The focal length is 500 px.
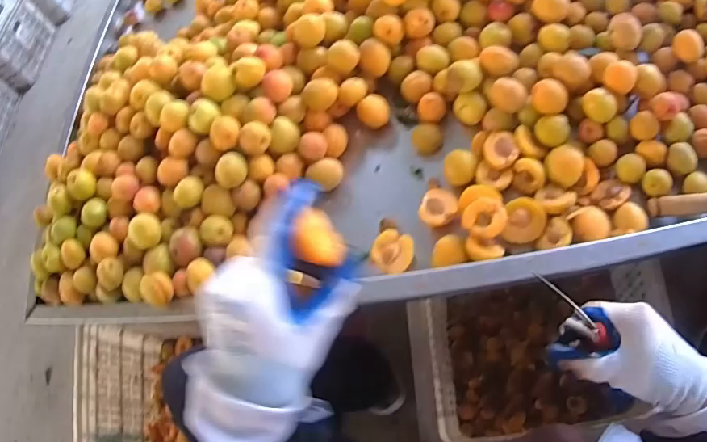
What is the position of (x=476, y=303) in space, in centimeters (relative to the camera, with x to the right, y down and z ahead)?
(23.0, 15.8, 91.0)

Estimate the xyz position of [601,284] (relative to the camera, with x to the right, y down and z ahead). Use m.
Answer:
(0.461, 0.125, 0.842)

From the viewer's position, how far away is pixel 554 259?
47.5 cm

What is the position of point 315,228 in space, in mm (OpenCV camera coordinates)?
(-25, 5, 328)

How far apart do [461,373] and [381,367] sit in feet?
0.472

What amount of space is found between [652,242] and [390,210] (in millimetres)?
310

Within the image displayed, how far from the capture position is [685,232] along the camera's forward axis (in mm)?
429

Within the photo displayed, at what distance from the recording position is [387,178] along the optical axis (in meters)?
0.621

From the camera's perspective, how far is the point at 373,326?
2.746 feet

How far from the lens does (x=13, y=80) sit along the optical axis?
167.5 centimetres

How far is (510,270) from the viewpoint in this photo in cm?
48.5

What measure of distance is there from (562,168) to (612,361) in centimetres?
25.1

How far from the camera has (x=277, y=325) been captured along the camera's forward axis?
29.9cm

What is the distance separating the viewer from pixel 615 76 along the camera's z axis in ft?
1.653

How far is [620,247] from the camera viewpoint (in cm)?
45.1
